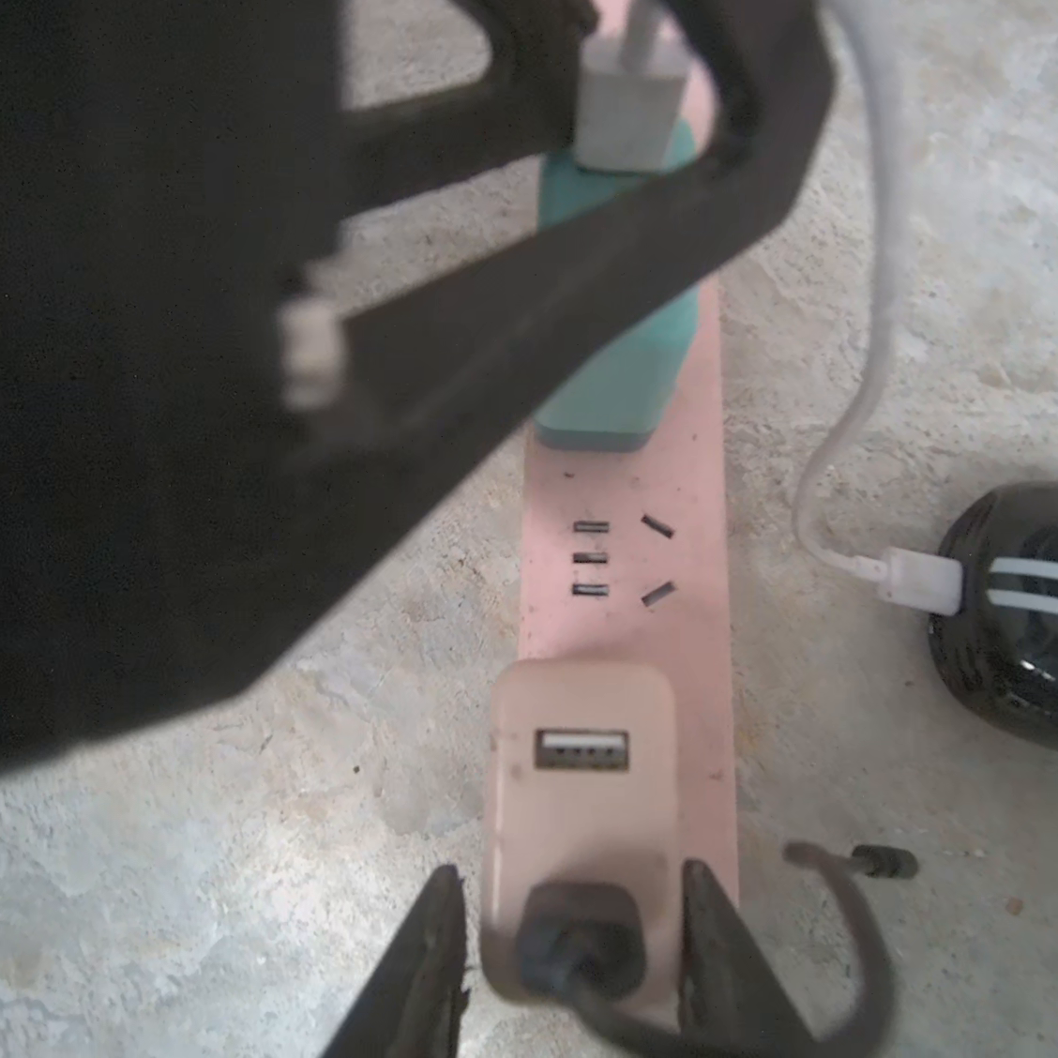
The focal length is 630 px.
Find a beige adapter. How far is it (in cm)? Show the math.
Location: (579, 817)
Opposite edges: (486, 831), (679, 837)
Span in pixels = √((679 - 486)² + (837 - 831)²) = 193 px
True span ≈ 2.5 cm
Depth = focal length × true span / span in pixels = 630 × 2.5 / 193 = 8.2 cm
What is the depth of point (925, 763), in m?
0.150
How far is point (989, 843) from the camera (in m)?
0.146
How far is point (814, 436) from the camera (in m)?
0.169
